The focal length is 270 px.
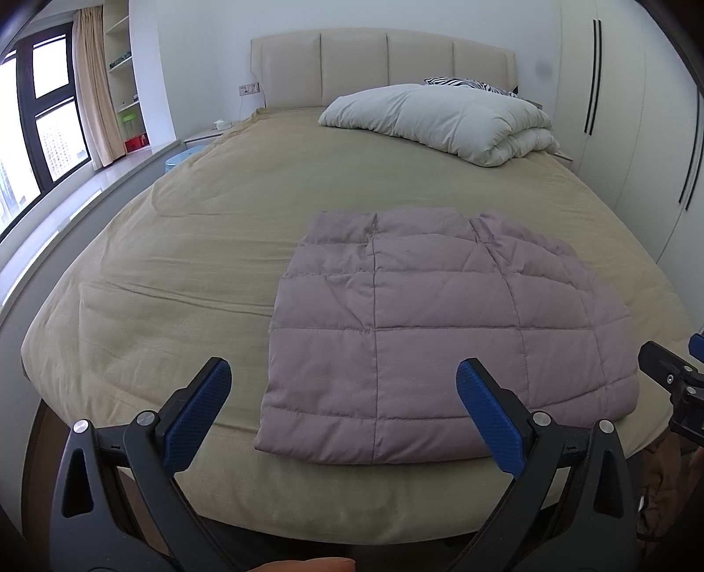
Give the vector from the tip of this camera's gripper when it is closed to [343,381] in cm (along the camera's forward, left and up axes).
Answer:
(9.1, 0.1, -4.9)

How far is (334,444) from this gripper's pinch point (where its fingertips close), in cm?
11.8

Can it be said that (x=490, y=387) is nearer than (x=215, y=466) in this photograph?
Yes

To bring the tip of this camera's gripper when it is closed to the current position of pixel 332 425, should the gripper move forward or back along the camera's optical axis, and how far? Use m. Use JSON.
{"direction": "forward", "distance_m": 0.072}

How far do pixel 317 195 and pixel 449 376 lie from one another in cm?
50.1

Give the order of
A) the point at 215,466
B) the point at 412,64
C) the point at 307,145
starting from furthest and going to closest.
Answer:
the point at 412,64, the point at 307,145, the point at 215,466

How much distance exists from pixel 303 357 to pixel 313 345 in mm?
14

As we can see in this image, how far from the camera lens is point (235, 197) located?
2.014 feet

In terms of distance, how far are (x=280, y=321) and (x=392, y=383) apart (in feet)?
0.411

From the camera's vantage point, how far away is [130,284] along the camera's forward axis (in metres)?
0.399

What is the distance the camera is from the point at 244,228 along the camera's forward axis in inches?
20.01

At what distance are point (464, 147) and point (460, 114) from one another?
0.394 feet

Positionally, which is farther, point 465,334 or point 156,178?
point 156,178

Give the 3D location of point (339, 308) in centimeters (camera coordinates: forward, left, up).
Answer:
(26.9, 0.5, -2.5)

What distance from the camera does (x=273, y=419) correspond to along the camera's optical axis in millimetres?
206

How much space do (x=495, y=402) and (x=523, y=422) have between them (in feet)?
0.046

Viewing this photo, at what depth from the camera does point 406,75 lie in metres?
1.368

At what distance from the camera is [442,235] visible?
1.064 ft

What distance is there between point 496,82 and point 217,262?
2.083 m

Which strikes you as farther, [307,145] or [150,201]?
[307,145]

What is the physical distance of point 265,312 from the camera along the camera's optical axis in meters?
0.352

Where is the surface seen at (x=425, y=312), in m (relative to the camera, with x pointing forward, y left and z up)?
(0.244, -0.074, -0.027)

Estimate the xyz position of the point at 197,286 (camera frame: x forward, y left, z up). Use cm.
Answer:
(39.3, 23.8, -0.5)

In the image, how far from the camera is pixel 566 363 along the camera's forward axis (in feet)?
0.636

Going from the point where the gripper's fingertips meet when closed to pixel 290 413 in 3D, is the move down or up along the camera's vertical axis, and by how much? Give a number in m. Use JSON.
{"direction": "down", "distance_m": 0.076}

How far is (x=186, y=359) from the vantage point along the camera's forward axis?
299mm

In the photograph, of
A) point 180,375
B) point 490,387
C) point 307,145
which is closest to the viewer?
point 490,387
